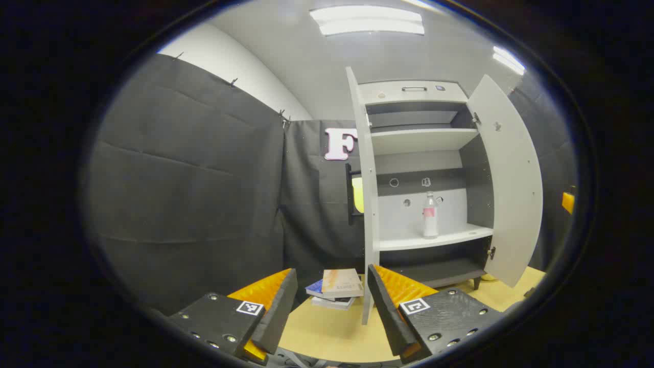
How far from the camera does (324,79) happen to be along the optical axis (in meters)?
2.038

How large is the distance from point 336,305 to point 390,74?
282.9cm

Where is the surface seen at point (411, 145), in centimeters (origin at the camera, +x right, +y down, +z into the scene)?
(39.4, -21.7, 67.9)

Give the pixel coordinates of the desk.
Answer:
(327,332)

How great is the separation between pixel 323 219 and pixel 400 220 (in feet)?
1.672

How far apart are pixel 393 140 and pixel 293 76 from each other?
2.298 metres

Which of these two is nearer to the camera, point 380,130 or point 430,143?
point 430,143

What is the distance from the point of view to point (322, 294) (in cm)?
57.2

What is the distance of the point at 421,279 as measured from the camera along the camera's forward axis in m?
0.462

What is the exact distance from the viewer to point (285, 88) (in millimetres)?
2029

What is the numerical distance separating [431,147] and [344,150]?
66.0 cm

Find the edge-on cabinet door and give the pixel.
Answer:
(368,204)

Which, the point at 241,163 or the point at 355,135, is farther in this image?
the point at 355,135

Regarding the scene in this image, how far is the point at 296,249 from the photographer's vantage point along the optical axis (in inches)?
41.49

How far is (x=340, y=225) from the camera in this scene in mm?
1039

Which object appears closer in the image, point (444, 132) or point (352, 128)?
point (444, 132)

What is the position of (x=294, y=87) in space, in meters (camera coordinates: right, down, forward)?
(-0.556, -1.867, 2.198)

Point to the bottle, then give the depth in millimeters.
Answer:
[430, 215], 557 millimeters

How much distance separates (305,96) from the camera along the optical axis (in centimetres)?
247.3

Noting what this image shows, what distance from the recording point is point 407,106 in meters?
0.577
